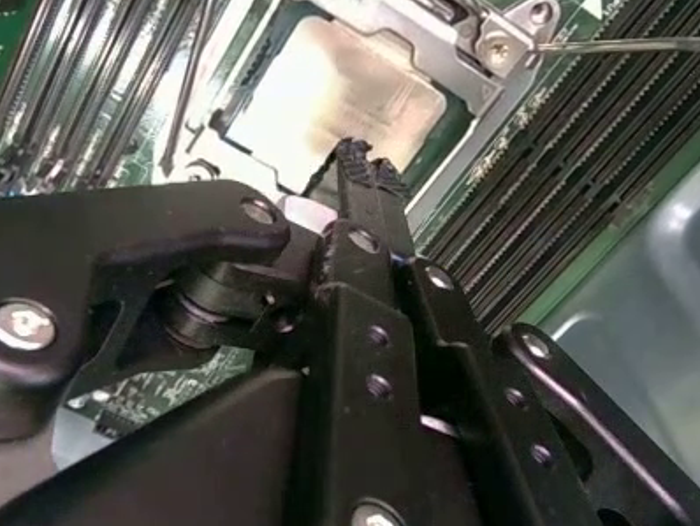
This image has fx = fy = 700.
Can you see whether pixel <503, 368> or pixel <663, 400> is farther from the camera?
pixel <663, 400>

Which lies at the greater depth: pixel <408, 36> or pixel <294, 211>?
pixel <408, 36>

How far into the scene is pixel <166, 516>, counting from the camera (cm)? Number only.
6.2

How far is it from pixel <503, 368> over to pixel <408, 36> (cm)? Number only.
9.4

Checking: how far is pixel <29, 14> from my camera right now (cm)? Number only.
15.9

Depth to pixel <122, 208>, please. Report lengths in cm. Number only.
9.4

distance from pixel <294, 211> to pixel <166, 516> (cm)? Number only.
8.0

